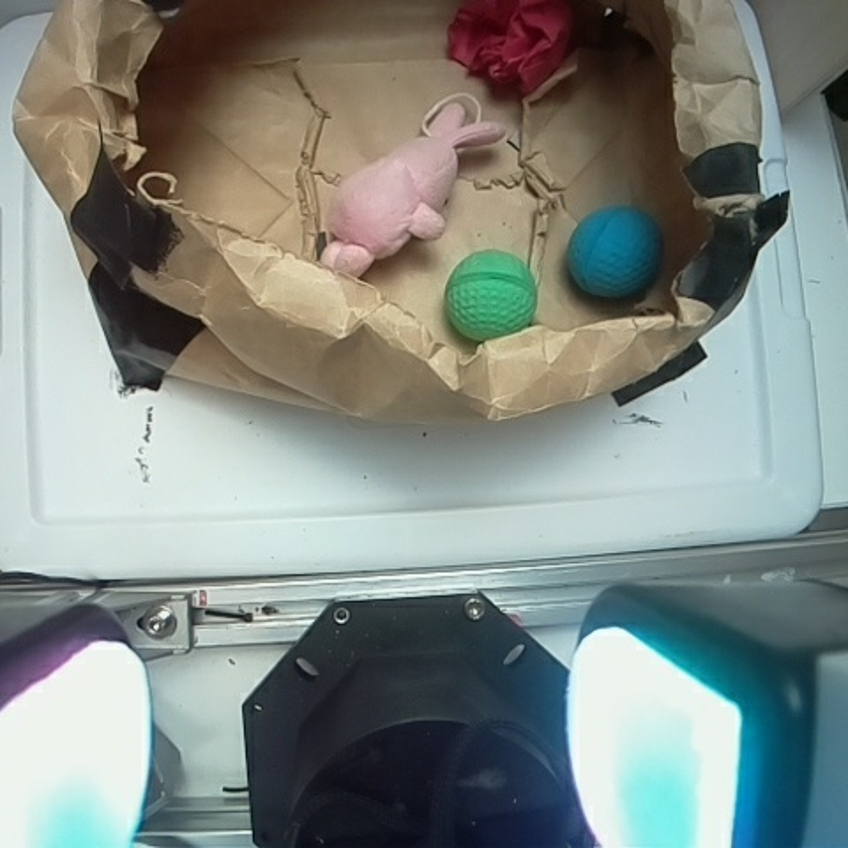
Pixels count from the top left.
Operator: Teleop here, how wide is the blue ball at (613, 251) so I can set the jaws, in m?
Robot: About 0.040 m.
